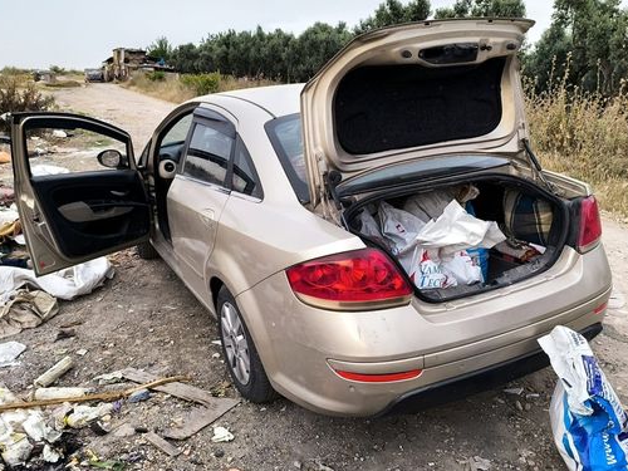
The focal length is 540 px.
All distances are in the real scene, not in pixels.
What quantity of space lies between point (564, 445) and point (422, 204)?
1.29 meters

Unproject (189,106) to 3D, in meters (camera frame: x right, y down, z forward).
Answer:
(-0.83, -0.86, 3.60)

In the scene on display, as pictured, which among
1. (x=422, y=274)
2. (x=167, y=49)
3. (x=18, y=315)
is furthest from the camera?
(x=167, y=49)

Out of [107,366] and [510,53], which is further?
[107,366]

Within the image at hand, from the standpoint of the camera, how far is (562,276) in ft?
7.85

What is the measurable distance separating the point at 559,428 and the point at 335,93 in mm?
1726

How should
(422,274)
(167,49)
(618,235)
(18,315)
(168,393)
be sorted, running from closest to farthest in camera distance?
(422,274) → (168,393) → (18,315) → (618,235) → (167,49)

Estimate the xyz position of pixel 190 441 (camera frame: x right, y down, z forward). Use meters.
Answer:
(-0.59, 0.99, 2.58)

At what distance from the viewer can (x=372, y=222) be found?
8.85ft

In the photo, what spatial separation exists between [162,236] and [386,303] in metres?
2.43

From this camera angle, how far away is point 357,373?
2.02 metres

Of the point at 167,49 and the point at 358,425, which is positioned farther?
the point at 167,49

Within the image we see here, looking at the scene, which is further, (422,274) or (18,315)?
(18,315)

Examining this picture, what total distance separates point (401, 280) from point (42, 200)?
2.56m

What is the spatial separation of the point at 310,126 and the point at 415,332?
0.99 meters

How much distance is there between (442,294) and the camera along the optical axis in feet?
7.47

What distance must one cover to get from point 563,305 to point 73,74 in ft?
168

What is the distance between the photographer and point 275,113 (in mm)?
2942

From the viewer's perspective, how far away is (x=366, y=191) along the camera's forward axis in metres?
2.41

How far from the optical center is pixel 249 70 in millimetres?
28089

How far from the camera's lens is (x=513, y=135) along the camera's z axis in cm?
282

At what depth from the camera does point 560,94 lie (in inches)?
313

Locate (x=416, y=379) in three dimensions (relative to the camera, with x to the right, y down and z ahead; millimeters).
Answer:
(386, 545, 2048)
